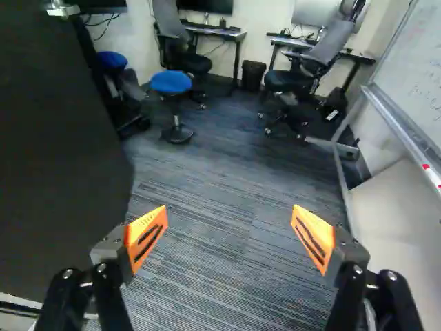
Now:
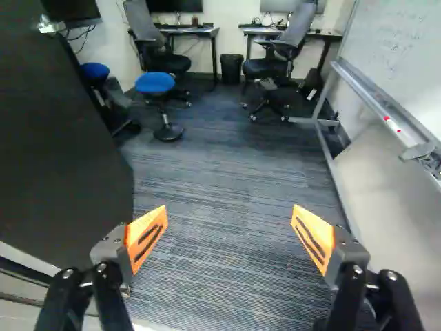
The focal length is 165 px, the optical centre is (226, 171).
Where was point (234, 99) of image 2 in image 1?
[251, 108]
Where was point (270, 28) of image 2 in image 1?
[299, 41]
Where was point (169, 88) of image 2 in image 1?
[184, 89]
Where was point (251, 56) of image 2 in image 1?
[275, 67]
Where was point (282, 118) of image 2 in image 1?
[299, 137]
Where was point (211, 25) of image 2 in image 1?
[239, 29]
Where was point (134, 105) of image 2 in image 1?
[148, 99]
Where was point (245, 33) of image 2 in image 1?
[272, 42]
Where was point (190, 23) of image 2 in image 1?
[217, 24]
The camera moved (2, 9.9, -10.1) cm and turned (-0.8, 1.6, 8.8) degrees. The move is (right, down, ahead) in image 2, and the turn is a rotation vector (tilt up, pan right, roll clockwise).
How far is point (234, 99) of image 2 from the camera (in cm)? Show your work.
In image 1: (251, 108)
Lens distortion: small
With the camera's turn undone = (251, 108) rotated by (0.8, -1.6, -8.8) degrees = (236, 103)
Parallax in y = 103 - 99 = 4 px, too small to triangulate
Depth ≈ 242.6 cm
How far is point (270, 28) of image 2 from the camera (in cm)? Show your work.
In image 1: (299, 41)
Lens distortion: small
With the camera's turn undone = (299, 41) rotated by (0.8, -1.6, -8.8) degrees = (274, 29)
Parallax in x = 274 - 270 = 4 px, too small to triangulate
Depth ≈ 222.2 cm
